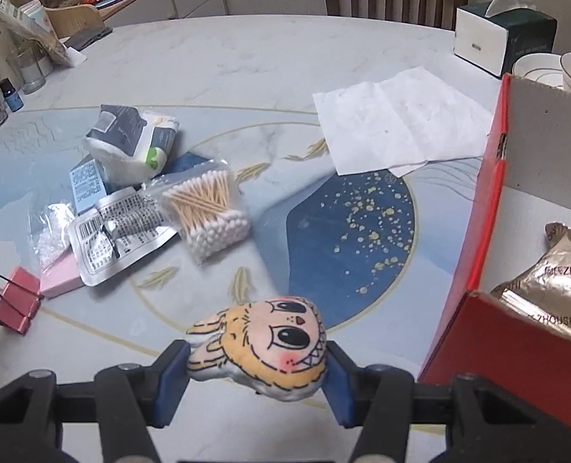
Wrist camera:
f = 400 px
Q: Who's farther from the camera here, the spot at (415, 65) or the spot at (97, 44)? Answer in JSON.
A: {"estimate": "spot at (97, 44)"}
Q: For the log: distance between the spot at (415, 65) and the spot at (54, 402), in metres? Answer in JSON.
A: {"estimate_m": 0.530}
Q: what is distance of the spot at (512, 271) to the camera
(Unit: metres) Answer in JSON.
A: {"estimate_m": 0.273}
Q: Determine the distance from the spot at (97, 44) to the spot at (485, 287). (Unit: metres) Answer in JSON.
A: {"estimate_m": 0.803}
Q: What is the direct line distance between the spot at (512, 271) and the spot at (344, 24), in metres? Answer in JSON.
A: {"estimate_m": 0.482}
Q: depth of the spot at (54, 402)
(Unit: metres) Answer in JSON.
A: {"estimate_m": 0.071}
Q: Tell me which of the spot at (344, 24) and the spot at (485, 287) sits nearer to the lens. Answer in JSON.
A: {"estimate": "spot at (485, 287)"}
